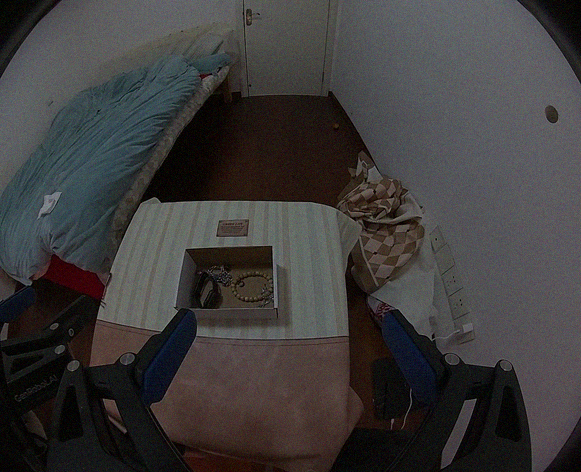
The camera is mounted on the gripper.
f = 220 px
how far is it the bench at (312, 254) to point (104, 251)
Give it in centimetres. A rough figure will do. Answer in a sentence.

The bench at (312, 254) and point (104, 251) are 57 cm apart.

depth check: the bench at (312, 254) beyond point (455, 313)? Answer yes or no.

no

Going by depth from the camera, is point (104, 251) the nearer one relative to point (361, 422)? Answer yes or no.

yes

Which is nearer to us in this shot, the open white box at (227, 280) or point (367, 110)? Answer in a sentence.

Comparing the open white box at (227, 280) and point (367, 110), the smaller distance from the camera belongs to the open white box at (227, 280).

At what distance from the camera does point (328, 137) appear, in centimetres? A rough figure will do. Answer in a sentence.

Point (328, 137) lies at roughly 156 cm from the camera.

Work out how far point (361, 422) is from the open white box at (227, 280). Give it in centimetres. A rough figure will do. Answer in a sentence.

The Euclidean distance from point (361, 422) to the open white box at (227, 280) measures 74 cm.

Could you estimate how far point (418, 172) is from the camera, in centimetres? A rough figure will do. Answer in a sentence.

The depth of point (418, 172) is 82 cm.

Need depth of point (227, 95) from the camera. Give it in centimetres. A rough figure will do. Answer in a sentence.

In camera coordinates, point (227, 95) has a depth of 189 cm.

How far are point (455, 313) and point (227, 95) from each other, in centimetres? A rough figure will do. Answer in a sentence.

The direct distance between point (455, 313) and point (227, 95) works out to 255 cm.

